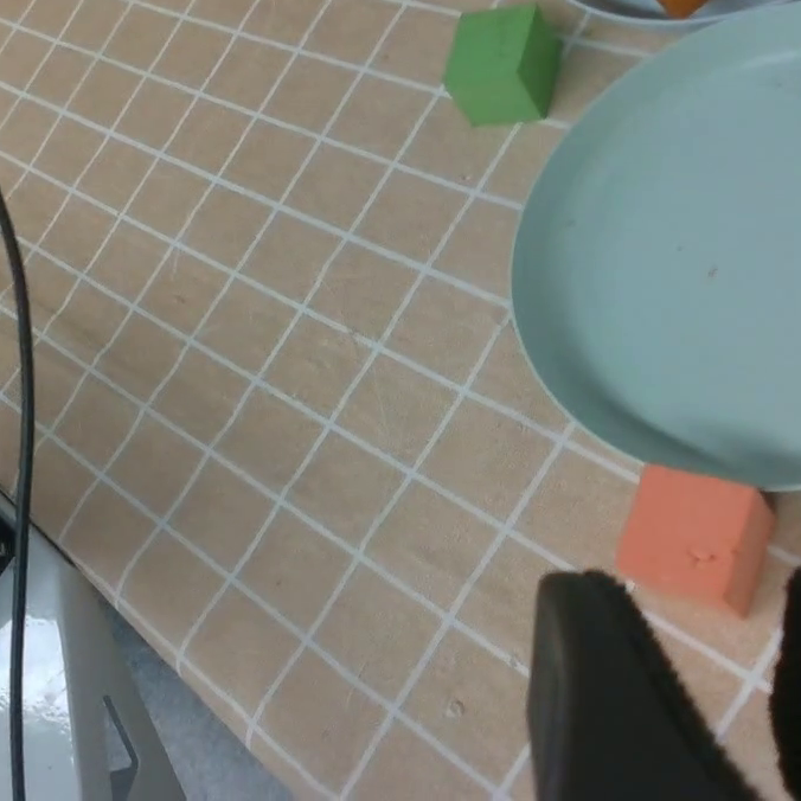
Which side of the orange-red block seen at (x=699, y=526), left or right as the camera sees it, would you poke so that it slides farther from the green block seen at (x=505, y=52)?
left
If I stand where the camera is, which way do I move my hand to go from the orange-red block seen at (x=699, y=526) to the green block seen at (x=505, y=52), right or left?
left
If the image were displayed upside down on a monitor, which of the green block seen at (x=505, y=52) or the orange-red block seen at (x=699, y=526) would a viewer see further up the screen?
the orange-red block
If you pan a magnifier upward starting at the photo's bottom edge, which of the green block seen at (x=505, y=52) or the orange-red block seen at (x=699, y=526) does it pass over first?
the orange-red block
